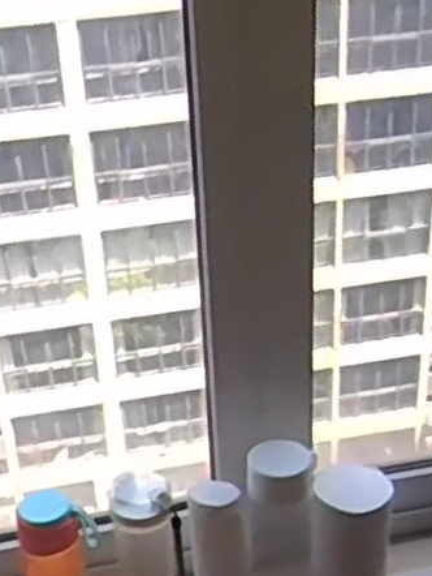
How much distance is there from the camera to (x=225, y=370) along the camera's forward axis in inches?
39.35

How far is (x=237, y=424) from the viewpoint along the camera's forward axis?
1.016 m

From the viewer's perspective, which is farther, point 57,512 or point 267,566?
point 267,566

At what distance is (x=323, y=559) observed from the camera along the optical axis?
3.502ft

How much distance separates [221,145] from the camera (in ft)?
3.025

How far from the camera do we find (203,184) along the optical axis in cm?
94.1

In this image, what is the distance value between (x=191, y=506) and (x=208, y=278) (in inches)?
10.35

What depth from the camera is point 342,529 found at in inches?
41.46

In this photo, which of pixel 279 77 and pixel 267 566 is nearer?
pixel 279 77

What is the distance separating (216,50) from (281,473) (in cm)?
45.1

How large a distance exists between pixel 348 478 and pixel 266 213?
330mm

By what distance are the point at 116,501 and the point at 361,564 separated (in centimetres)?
34.2

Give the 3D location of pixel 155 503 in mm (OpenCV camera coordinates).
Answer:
(-65, 233, 940)

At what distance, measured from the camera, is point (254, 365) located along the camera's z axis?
3.245 feet

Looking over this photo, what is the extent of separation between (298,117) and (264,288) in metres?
0.183

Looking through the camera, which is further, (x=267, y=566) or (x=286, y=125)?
(x=267, y=566)

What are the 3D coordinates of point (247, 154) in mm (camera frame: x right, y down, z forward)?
(32, -135, 932)

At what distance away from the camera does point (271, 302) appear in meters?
0.982

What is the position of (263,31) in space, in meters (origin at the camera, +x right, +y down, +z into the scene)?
(0.044, -0.243, 0.889)

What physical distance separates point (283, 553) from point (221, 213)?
0.420 metres

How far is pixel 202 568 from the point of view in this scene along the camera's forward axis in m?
1.015
